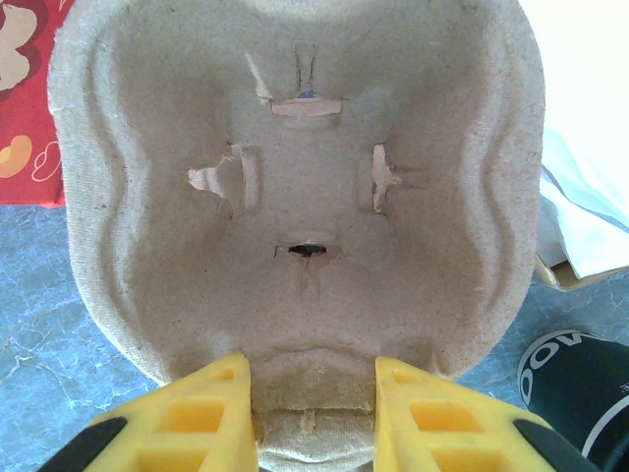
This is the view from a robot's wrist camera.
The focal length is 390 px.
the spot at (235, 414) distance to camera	0.07 m
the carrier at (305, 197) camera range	0.15 m
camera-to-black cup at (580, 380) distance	0.18 m
